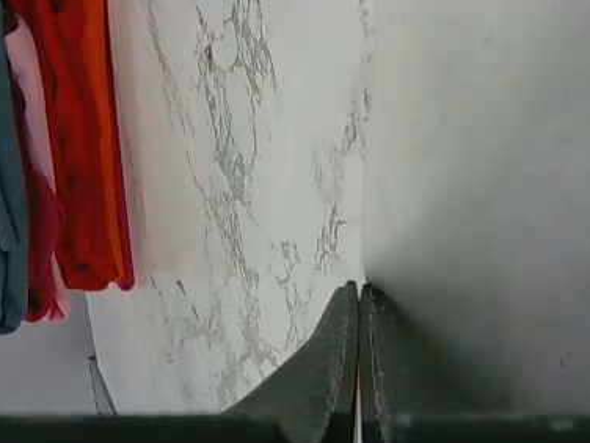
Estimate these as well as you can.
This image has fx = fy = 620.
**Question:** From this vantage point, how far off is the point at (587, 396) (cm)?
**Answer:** Around 9.8 centimeters.

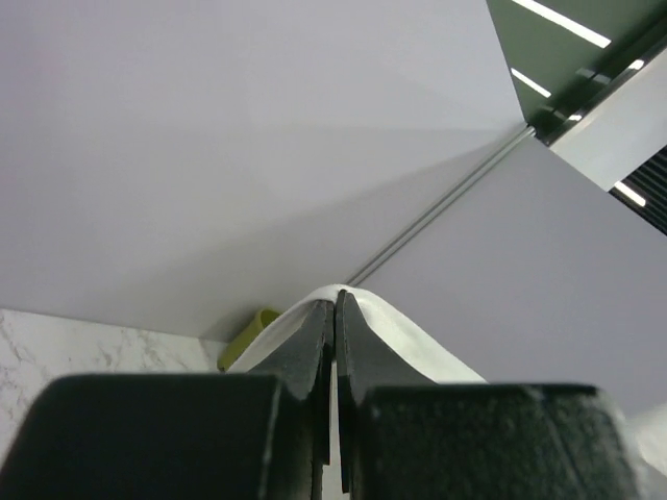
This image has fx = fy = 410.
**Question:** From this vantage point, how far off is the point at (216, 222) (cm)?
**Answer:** Around 76.3 centimeters.

